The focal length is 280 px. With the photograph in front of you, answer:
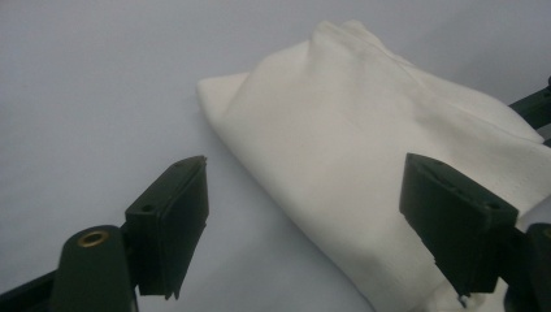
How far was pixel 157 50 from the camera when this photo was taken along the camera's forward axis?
240mm

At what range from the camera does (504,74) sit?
0.725 feet

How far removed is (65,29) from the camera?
0.846 feet

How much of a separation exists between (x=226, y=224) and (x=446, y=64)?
0.213m

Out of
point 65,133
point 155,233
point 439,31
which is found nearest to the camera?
point 155,233

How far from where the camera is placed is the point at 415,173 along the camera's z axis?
0.285 feet

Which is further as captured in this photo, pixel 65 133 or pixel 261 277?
pixel 65 133

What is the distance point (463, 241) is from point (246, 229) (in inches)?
4.09

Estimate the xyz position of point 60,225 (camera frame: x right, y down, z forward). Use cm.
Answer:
(-11.7, 3.8, 15.2)

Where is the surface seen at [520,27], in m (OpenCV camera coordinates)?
(0.224, -0.117, 0.256)

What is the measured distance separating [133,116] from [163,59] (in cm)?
6.4

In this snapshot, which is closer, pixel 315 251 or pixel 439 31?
pixel 315 251

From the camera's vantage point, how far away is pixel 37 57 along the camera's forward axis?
0.234 metres

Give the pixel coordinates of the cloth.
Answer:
[364,161]

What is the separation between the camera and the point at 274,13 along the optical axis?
0.271 m

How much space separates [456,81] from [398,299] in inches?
7.31

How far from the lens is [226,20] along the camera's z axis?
0.871 feet

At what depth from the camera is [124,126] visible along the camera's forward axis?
0.192 m
